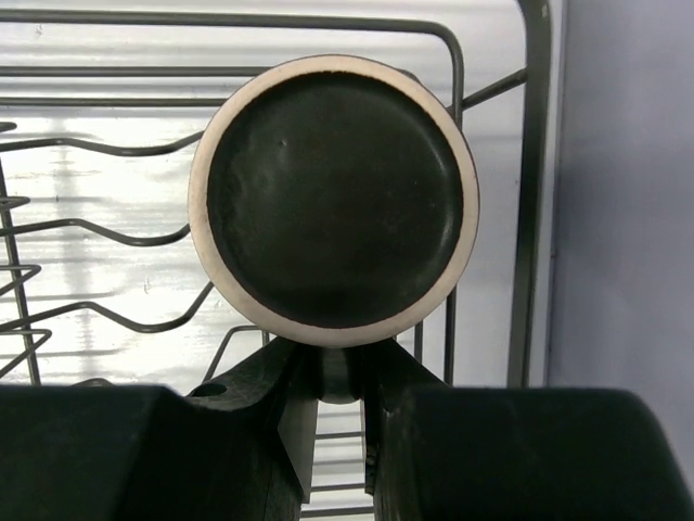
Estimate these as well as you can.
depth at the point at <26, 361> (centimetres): 21.5
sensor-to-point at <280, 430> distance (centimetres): 6.9
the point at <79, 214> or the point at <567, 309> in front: point at <79, 214>
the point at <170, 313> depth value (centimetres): 21.8
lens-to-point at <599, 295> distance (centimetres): 23.1
